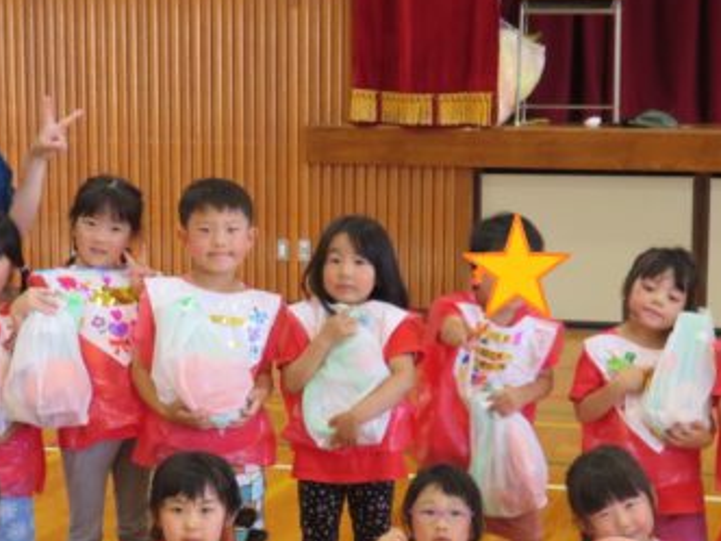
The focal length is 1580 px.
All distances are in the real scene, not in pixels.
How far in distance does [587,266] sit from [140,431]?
507cm

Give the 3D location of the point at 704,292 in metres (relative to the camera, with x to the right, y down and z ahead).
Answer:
(1.79, 0.11, 8.23)

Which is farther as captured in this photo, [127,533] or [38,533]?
[38,533]

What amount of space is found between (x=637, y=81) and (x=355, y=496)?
5.95 meters

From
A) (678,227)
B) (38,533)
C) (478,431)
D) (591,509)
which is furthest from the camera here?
(678,227)

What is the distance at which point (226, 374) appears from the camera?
340 centimetres

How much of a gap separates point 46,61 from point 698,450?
6592mm

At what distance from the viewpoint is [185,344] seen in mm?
3402

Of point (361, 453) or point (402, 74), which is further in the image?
point (402, 74)

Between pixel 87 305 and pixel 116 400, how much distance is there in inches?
8.8

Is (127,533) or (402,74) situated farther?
(402,74)

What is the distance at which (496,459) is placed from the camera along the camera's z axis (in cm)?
350

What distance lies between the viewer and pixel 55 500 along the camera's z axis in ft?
17.1

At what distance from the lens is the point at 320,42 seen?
894 centimetres

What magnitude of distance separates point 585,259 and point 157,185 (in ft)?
8.54

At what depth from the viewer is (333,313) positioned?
11.3ft

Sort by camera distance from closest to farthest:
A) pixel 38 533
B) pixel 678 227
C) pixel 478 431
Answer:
pixel 478 431, pixel 38 533, pixel 678 227

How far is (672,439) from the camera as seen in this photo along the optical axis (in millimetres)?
3457

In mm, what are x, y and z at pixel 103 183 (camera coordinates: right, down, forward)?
(-591, -199, 3622)

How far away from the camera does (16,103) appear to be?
9.47 metres

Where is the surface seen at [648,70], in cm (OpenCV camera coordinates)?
(165, -114, 909)

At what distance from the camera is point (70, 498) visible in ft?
12.0

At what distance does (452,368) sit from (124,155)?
6.00 meters
